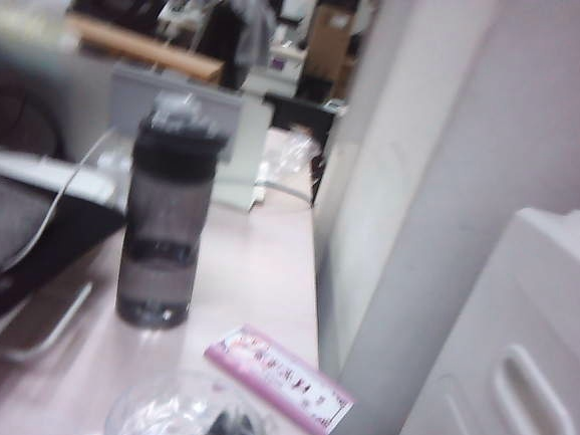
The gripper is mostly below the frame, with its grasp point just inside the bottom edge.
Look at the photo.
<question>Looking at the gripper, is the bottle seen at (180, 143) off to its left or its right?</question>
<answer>Easy: left.</answer>
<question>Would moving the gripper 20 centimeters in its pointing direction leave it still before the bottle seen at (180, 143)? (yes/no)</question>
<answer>yes</answer>
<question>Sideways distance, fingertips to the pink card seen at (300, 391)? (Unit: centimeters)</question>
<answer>Roughly 2.9 centimeters right for the pink card seen at (300, 391).</answer>
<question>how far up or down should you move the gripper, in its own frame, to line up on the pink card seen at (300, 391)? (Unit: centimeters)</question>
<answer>For the arm to point straight at the pink card seen at (300, 391), its up/down shift in gripper coordinates is 21.7 centimeters down.</answer>
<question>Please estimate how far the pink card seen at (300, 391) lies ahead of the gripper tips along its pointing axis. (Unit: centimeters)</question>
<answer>About 21.1 centimeters.</answer>
